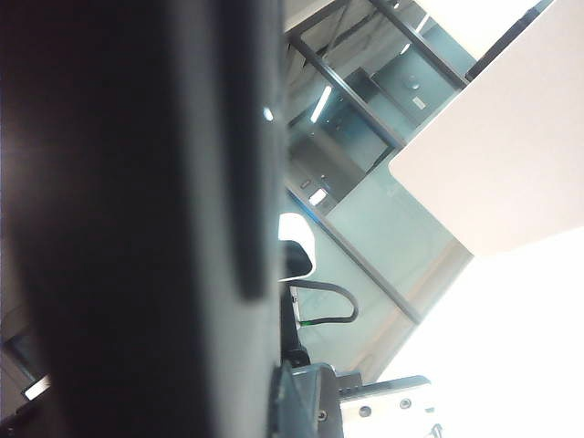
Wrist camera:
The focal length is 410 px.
Operator: Which would the camera see as farther away: the point at (325, 424) or the point at (356, 124)?
Robot: The point at (356, 124).
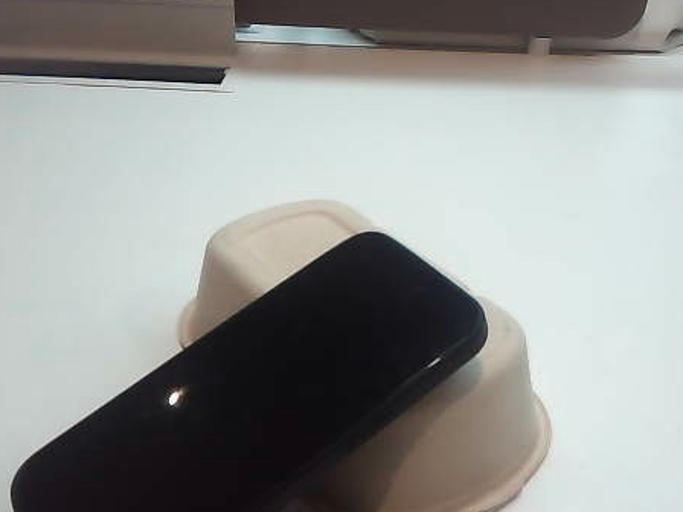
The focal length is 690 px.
Operator: Which would the camera see as farther away: the point at (109, 488) or the point at (25, 288)?
Robot: The point at (25, 288).
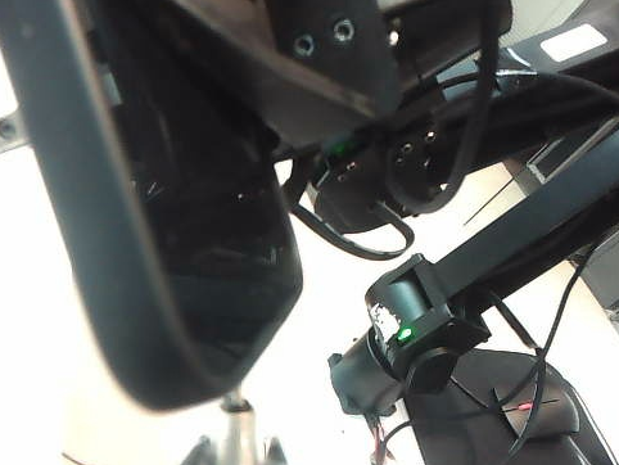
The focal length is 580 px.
Operator: Which would the camera see as farther away: the point at (209, 144) or the point at (532, 262)?
Robot: The point at (532, 262).
